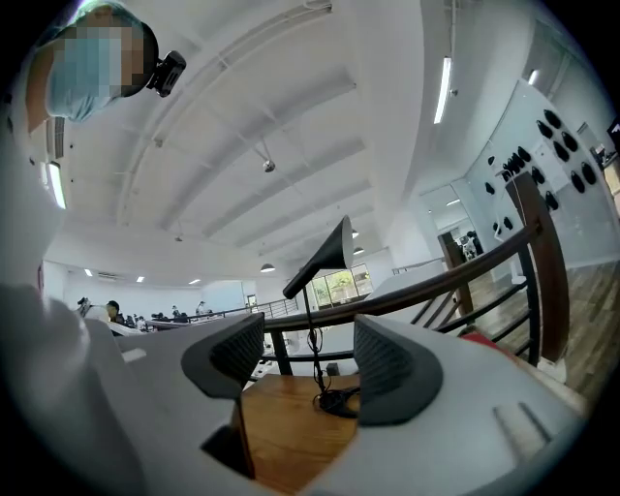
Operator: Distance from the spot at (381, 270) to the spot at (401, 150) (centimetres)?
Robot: Approximately 605.6 cm.
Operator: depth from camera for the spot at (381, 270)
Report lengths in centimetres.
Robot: Approximately 665.4 cm.
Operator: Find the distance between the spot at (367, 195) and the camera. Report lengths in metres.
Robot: Approximately 4.906 m.
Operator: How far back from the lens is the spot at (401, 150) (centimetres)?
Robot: Approximately 172.8 cm.
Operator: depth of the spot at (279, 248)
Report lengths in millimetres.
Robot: Approximately 6669 mm.
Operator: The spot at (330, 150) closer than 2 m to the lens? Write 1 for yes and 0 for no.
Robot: 0
